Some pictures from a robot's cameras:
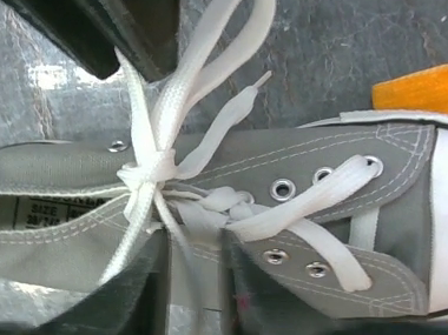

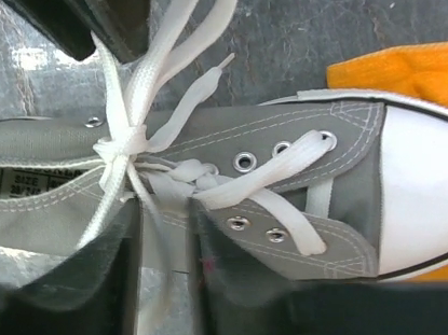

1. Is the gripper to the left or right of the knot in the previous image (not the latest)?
right
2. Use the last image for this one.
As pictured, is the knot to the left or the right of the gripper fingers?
left
